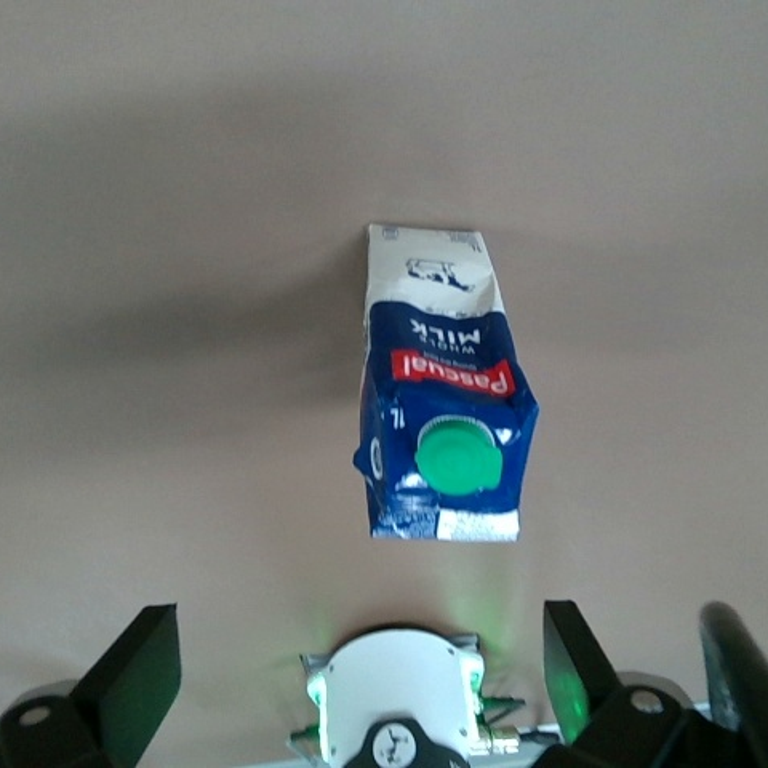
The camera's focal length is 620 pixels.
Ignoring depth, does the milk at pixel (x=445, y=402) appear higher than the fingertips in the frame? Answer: yes
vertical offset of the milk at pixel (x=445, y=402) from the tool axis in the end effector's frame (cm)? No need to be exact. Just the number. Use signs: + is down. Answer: -4
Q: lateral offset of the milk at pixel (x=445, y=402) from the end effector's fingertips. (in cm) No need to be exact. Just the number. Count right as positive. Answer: +3
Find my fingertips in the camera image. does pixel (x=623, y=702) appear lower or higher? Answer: lower
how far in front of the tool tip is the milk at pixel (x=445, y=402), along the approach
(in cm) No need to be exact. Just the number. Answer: 10
